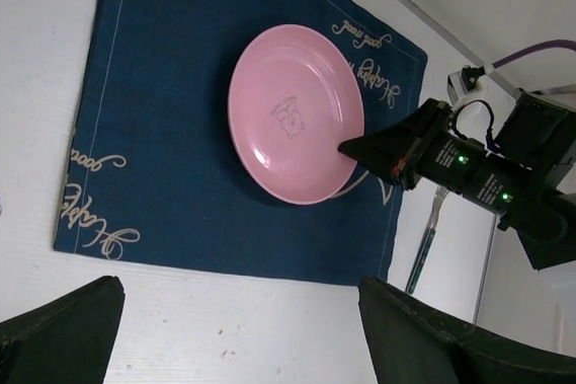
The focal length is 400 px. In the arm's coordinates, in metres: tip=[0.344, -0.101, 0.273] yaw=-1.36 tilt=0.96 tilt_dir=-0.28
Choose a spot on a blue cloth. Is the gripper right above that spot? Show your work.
Blue cloth: pixel (161, 192)
Spot straight below the gripper: (94, 239)
Offset right in the image ≈ 0.065 m
Offset up in the image ≈ 0.044 m
Image right, in the arm's axes = (cos(yaw), sin(yaw)) = (cos(-1.36), sin(-1.36)) = (0.209, -0.978)
Image up, in the arm's axes = (-sin(yaw), cos(yaw)) = (0.978, 0.209)
Move = offset right × image right + offset up × image up = 0.065 × (0.209, -0.978) + 0.044 × (0.978, 0.209) = (0.057, -0.054) m
Target = tip + move = (0.344, -0.101) + (0.057, -0.054) = (0.401, -0.155) m
Length of the move = √(0.057² + (-0.054)²) = 0.079 m
Lined up (within 0.02 m)? 0.079 ≥ 0.02, so no
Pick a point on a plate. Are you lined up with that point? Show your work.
Plate: pixel (296, 100)
Spot straight below the gripper: (94, 239)
Offset right in the image ≈ 0.232 m
Offset up in the image ≈ 0.154 m
Image right, in the arm's axes = (cos(yaw), sin(yaw)) = (cos(-1.36), sin(-1.36)) = (0.209, -0.978)
Image up, in the arm's axes = (-sin(yaw), cos(yaw)) = (0.978, 0.209)
Move = offset right × image right + offset up × image up = 0.232 × (0.209, -0.978) + 0.154 × (0.978, 0.209) = (0.199, -0.195) m
Target = tip + move = (0.344, -0.101) + (0.199, -0.195) = (0.543, -0.296) m
Length of the move = √(0.199² + (-0.195)²) = 0.279 m
Lined up (within 0.02 m)? 0.279 ≥ 0.02, so no
